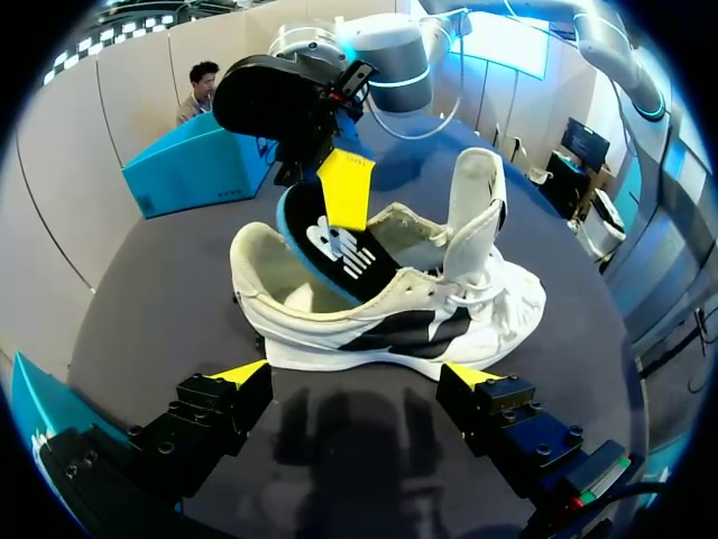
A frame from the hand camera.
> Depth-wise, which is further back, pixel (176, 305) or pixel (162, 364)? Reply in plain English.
Of pixel (176, 305) and pixel (162, 364), the one with the larger depth is pixel (176, 305).
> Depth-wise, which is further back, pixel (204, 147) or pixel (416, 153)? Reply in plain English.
Of pixel (204, 147) and pixel (416, 153), the one with the larger depth is pixel (416, 153).
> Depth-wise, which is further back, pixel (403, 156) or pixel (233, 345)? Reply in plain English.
Of pixel (403, 156) and pixel (233, 345), the one with the larger depth is pixel (403, 156).
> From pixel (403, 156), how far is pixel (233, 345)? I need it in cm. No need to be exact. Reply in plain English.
The estimated distance from pixel (233, 345) to pixel (403, 156) is 50 centimeters.
